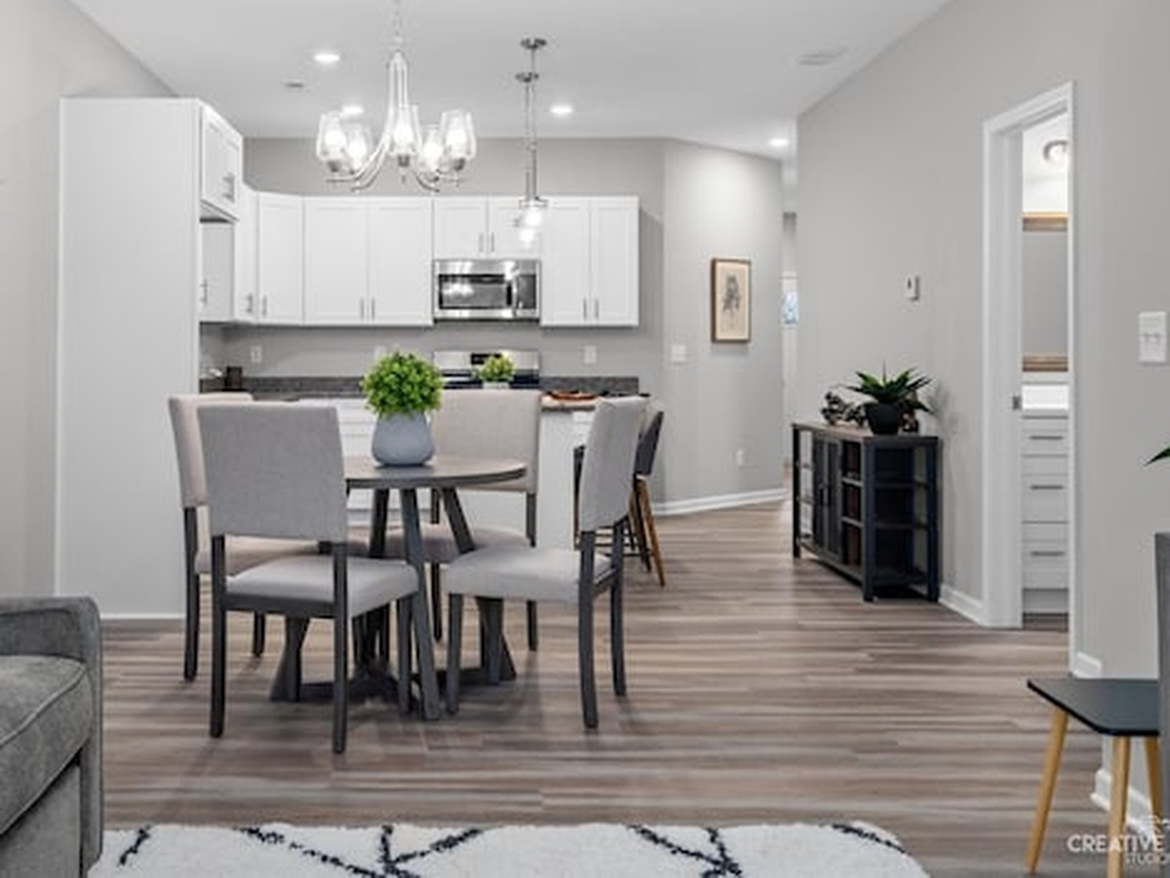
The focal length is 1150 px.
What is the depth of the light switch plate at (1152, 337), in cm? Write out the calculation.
Endpoints: (1152, 311), (1152, 364)
Actual span: about 12.4 cm
Apparent span = 364 - 311 = 53 px
Distance from the camera = focal length * actual span / apparent span = 1150 * 12.4 / 53 = 269.1 cm
